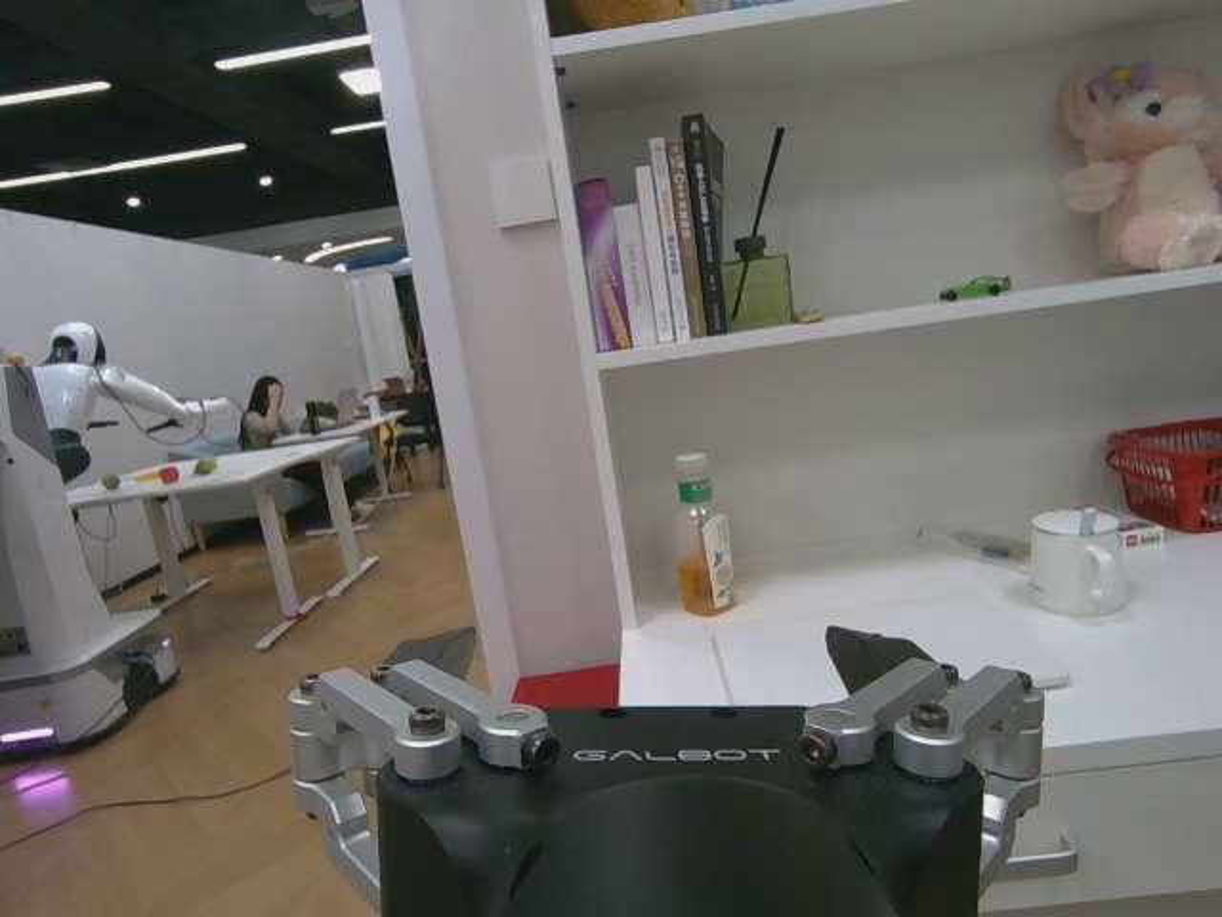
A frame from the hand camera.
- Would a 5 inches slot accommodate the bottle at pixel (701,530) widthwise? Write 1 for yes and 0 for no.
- 1
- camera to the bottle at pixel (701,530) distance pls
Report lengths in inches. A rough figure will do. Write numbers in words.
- Thirty-seven inches
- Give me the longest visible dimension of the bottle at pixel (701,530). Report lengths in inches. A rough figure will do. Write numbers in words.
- Eight inches
